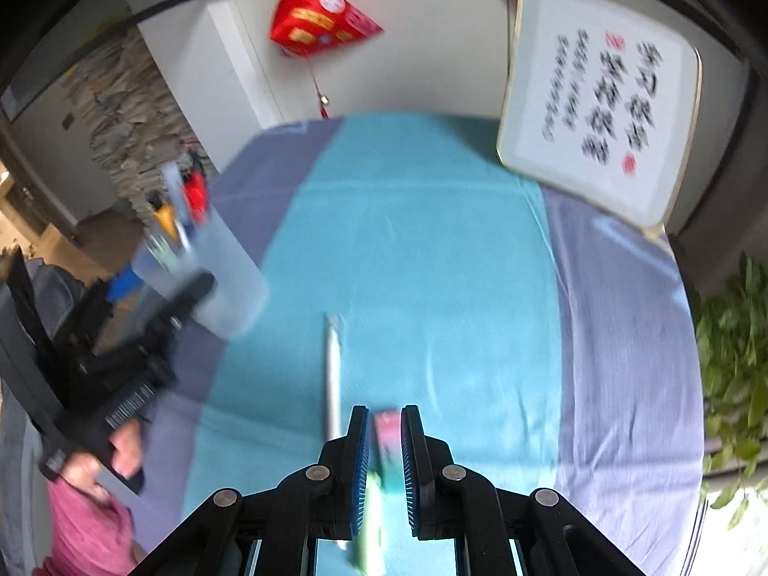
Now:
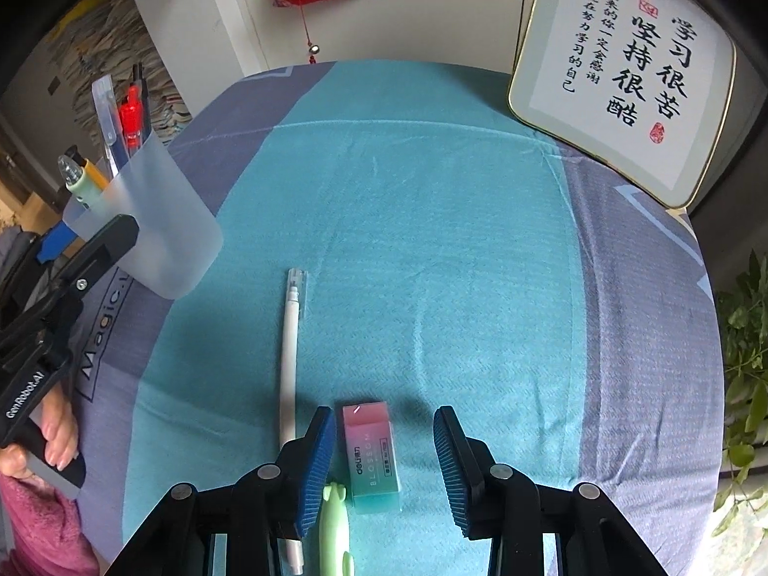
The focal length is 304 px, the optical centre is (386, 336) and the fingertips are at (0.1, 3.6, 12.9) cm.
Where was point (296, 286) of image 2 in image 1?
[335, 329]
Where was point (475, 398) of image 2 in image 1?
[472, 406]
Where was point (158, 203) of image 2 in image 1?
[221, 265]
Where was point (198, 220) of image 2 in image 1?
[250, 277]
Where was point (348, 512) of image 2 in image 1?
[381, 495]
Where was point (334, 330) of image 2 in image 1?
[366, 361]
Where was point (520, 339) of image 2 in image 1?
[506, 360]
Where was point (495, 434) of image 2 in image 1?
[489, 433]
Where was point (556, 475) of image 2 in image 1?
[539, 461]
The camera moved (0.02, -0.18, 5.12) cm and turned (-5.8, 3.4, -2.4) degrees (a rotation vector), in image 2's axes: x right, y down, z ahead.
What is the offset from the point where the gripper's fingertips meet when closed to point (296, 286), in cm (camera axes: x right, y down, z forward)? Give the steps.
In image 1: (335, 329)
Lens distortion: too large to triangulate
Depth by eye ≈ 15.9 cm
Right of the camera ≈ -4.9 cm
Down from the camera ≈ -2.7 cm
From the fingertips = (right, down, depth) − fingertips = (-4.9, -2.7, 15.9) − (0.1, 3.6, 12.9) = (-5.0, -6.3, 3.0) cm
Would the fingertips close on that exact spot? no
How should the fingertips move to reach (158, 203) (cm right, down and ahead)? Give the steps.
In image 1: (221, 265)
Lens distortion: too large to triangulate
Depth by eye ≈ 11.5 cm
Right of the camera ≈ -12.0 cm
Down from the camera ≈ -7.0 cm
From the fingertips = (right, down, depth) − fingertips = (-12.0, -7.0, 11.5) − (0.1, 3.6, 12.9) = (-12.1, -10.6, -1.4) cm
Would the fingertips close on that exact spot? no
